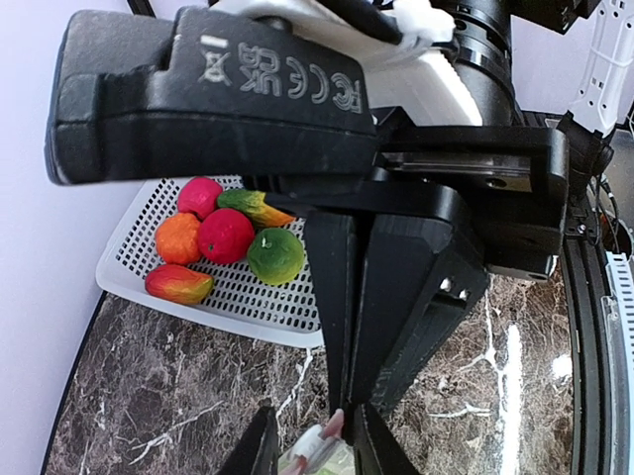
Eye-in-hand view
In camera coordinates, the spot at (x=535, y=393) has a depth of 30.0 centimetres.
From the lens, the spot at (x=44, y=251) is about 42.1 centimetres away.
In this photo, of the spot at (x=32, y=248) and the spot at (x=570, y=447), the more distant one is the spot at (x=32, y=248).
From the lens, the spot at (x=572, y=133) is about 33.9 centimetres away.
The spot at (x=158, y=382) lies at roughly 40.5 centimetres from the camera.
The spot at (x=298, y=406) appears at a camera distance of 35.9 centimetres.
